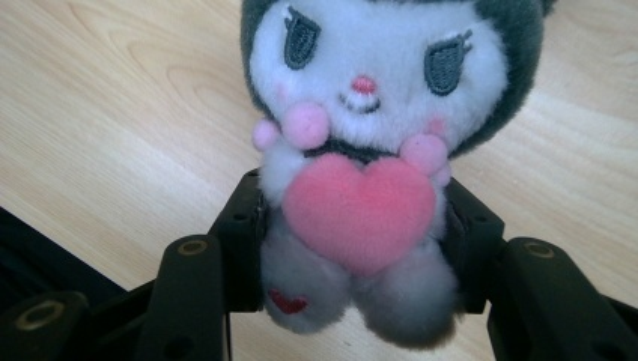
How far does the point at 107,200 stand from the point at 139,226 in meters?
0.027

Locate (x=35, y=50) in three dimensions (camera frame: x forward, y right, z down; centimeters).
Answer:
(21.0, -18.3, -8.4)

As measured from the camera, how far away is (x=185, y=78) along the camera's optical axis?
20.4cm

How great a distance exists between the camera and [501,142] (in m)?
0.192

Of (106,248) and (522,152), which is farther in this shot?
(106,248)

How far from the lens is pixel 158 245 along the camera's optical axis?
8.35 inches

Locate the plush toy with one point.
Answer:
(358, 187)

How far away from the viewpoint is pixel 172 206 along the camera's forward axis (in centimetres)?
21.0

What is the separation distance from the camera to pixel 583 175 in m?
0.190

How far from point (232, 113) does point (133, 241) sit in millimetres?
107

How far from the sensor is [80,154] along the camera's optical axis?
21.2 centimetres

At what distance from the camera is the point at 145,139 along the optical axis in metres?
0.208

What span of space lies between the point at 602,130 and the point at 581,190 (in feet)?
0.120

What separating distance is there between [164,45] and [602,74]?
0.261 metres

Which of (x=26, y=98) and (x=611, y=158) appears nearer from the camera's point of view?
(x=611, y=158)

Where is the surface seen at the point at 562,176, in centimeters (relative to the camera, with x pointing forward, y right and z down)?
(19.1, 14.4, -0.2)

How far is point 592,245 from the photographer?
0.632ft

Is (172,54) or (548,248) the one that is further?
(172,54)
